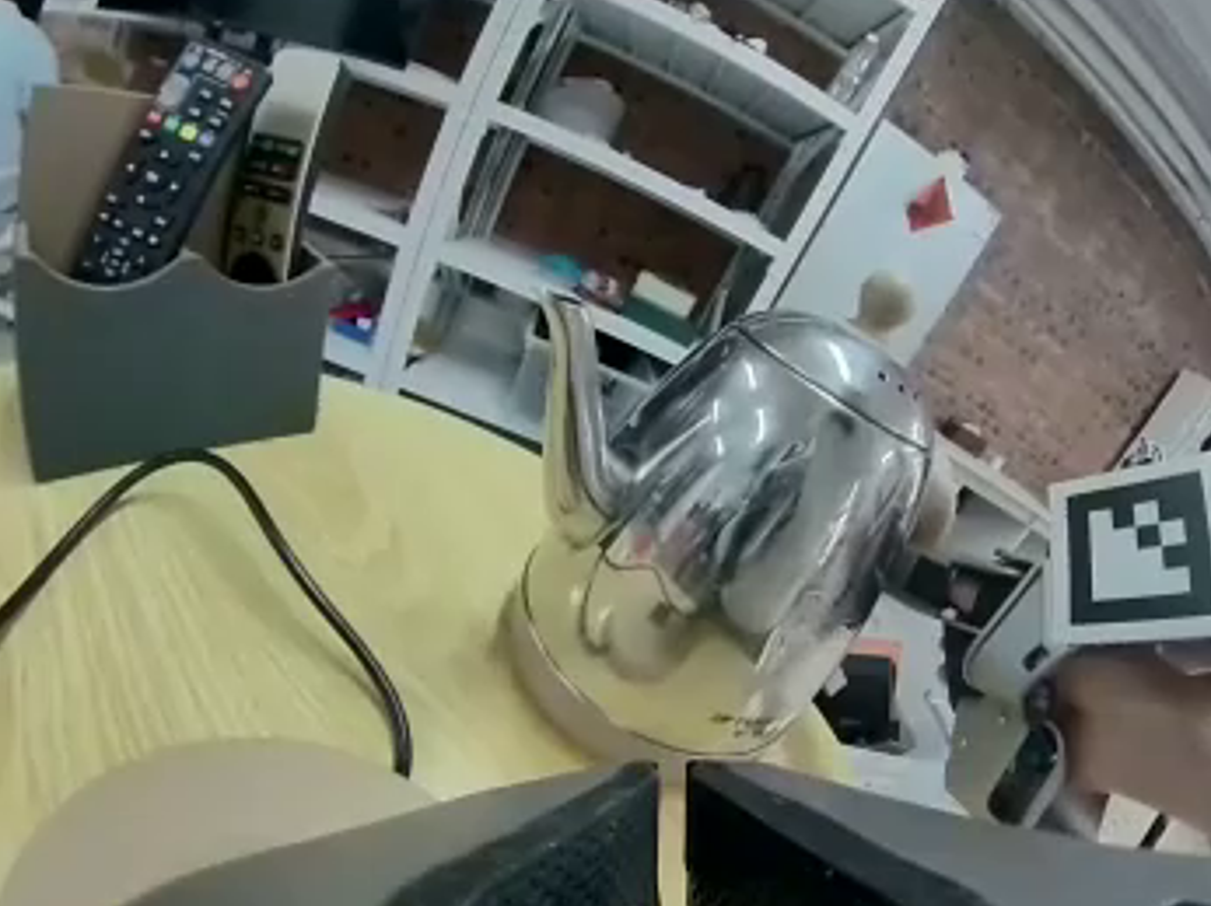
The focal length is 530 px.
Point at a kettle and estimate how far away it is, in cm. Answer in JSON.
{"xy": [722, 540], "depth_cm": 18.1}
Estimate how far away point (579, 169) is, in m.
1.793
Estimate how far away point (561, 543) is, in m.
0.216
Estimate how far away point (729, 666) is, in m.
0.192
